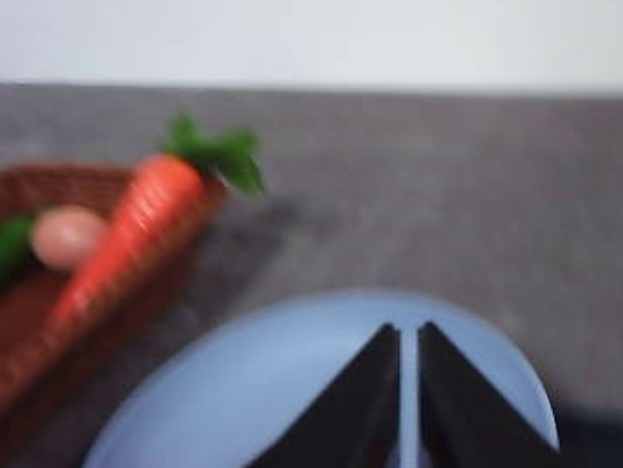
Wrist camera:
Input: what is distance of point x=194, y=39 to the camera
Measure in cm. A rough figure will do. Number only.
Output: 87
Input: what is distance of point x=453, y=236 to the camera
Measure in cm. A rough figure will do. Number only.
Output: 53
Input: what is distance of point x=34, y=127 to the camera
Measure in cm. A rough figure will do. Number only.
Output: 87
